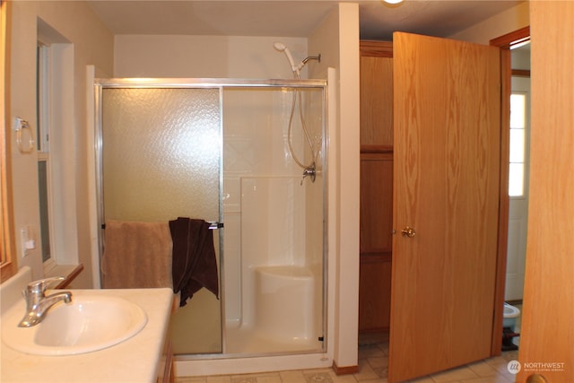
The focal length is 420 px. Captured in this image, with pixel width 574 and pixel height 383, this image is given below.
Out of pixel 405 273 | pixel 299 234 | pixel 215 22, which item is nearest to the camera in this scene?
pixel 405 273

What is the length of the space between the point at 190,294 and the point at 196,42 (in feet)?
6.16

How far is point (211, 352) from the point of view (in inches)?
107

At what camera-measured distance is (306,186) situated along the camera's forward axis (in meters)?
3.31

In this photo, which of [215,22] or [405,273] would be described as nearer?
[405,273]

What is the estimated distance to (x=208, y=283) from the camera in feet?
8.52

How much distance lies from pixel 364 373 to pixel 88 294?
5.98 ft

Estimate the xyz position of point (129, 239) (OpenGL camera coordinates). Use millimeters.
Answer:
(-944, -285, -2547)

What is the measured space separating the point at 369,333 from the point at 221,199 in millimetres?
1448

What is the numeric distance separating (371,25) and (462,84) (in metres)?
0.81

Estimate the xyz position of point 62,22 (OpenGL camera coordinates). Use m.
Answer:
(-1.11, 0.83, -2.10)

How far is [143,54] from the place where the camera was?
3209 millimetres

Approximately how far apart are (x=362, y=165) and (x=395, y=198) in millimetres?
581

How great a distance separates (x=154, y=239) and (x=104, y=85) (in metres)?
0.97

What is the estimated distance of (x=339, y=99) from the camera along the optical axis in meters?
2.57

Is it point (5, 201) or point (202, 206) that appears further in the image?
point (202, 206)

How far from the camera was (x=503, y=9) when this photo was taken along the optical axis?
2637 mm

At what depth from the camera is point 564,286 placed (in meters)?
0.76

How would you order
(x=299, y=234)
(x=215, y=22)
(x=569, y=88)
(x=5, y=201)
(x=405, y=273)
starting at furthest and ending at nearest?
1. (x=299, y=234)
2. (x=215, y=22)
3. (x=405, y=273)
4. (x=5, y=201)
5. (x=569, y=88)

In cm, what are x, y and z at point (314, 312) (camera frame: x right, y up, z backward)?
(19, -83, -293)

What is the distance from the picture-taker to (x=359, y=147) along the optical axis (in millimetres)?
2570

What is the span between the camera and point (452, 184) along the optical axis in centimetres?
254

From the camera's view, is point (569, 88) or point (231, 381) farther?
point (231, 381)
